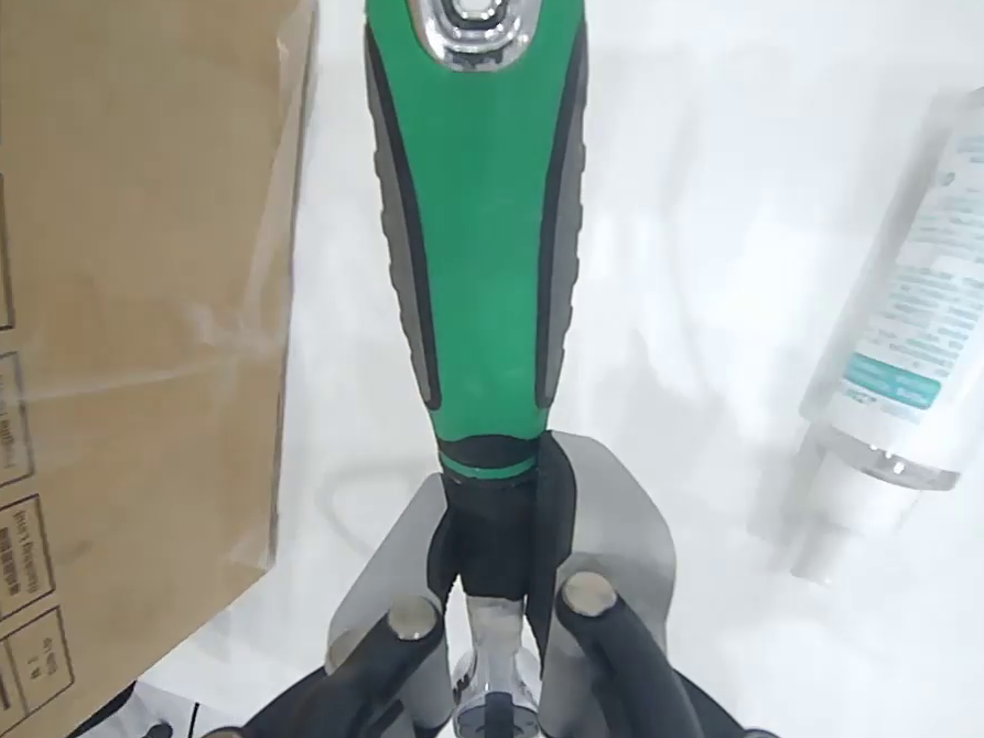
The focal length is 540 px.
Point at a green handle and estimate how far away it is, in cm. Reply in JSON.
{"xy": [475, 98], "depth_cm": 5.9}
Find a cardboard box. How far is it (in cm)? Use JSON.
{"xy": [64, 77], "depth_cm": 10.5}
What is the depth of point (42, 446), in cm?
13.0
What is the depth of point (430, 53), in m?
0.06
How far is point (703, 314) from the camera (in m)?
0.18
